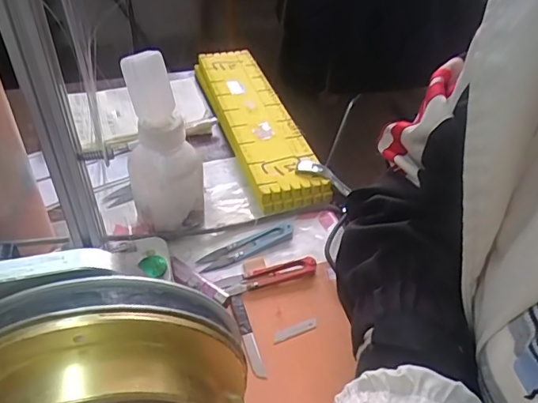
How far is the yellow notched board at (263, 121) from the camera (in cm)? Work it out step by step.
Endpoints: (221, 52), (298, 208)
Real size ~ 22.8 cm
Apparent size = sqrt((298 - 221)**2 + (208 - 52)**2) = 174 px
Focal length ~ 480 px
Distance from the camera = focal length * real size / apparent size = 480 * 22.8 / 174 = 62.9 cm
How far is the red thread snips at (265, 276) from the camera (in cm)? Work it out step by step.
Endpoints: (223, 289), (316, 263)
Real size ~ 8.8 cm
Apparent size = sqrt((316 - 223)**2 + (289 - 263)**2) = 97 px
Distance from the camera = focal length * real size / apparent size = 480 * 8.8 / 97 = 43.5 cm
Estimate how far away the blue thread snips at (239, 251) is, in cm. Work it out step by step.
Endpoints: (200, 270), (293, 229)
Real size ~ 9.9 cm
Apparent size = sqrt((293 - 200)**2 + (270 - 229)**2) = 102 px
Distance from the camera = focal length * real size / apparent size = 480 * 9.9 / 102 = 46.6 cm
